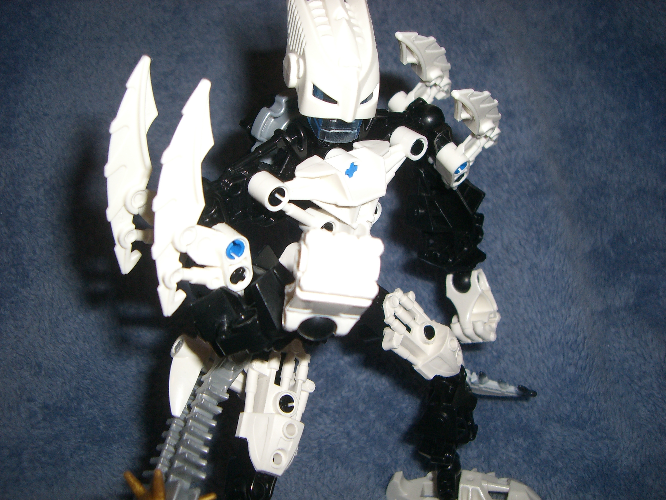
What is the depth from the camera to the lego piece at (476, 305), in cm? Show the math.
Edges: (474, 269), (474, 342)
Real size across the view ≈ 3.6 cm
Apparent size = 342 - 269 = 73 px
Focal length ≈ 730 px
Depth = focal length * real size / apparent size = 730 * 3.6 / 73 = 36.0 cm
